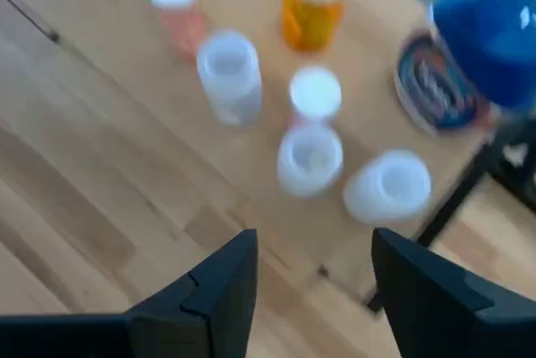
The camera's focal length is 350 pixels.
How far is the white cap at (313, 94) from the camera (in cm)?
17.8
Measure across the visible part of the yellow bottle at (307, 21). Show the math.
Real size ≈ 3.7 cm
Edge pixels: (282, 21), (339, 21)
Apparent size = 339 - 282 = 57 px
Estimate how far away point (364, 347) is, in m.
0.36
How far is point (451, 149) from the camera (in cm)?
24.1
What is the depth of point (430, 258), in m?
0.08
